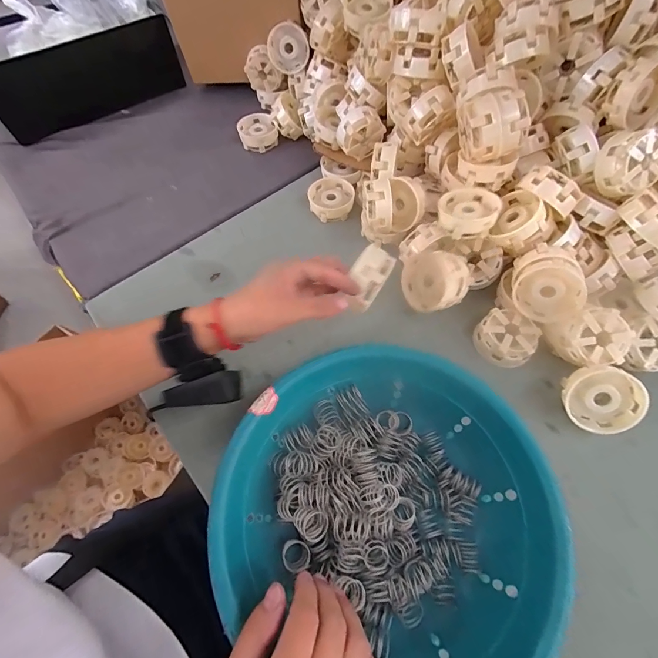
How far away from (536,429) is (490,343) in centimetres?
10.3

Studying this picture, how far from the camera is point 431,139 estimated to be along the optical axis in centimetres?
47.5

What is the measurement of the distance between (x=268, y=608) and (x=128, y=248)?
0.472 m

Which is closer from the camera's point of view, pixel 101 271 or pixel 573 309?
pixel 573 309

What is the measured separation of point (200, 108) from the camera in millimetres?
667

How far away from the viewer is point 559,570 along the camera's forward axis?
254 mm

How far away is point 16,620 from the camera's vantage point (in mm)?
207

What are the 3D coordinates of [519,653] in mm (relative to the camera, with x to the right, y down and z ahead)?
(130, 221, 243)

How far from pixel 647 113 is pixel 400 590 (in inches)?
22.91

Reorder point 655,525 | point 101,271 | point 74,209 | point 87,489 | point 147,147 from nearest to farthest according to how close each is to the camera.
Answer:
point 655,525 < point 101,271 < point 74,209 < point 147,147 < point 87,489

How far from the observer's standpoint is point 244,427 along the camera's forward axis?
0.302 metres

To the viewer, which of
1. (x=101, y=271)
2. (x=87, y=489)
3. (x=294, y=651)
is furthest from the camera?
(x=87, y=489)

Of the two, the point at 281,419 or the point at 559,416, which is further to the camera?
the point at 559,416

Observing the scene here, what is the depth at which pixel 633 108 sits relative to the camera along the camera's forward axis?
406mm

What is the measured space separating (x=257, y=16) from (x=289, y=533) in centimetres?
78.7

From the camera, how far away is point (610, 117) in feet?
1.353

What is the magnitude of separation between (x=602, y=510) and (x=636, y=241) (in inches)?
11.47

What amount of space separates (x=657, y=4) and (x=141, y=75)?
778mm

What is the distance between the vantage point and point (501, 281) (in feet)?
1.494

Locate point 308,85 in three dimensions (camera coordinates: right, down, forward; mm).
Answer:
(-33, -383, 561)

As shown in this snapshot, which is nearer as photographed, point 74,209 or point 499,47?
point 499,47

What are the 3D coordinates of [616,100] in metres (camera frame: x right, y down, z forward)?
(0.318, -0.252, 0.394)

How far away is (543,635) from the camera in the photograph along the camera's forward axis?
9.43 inches
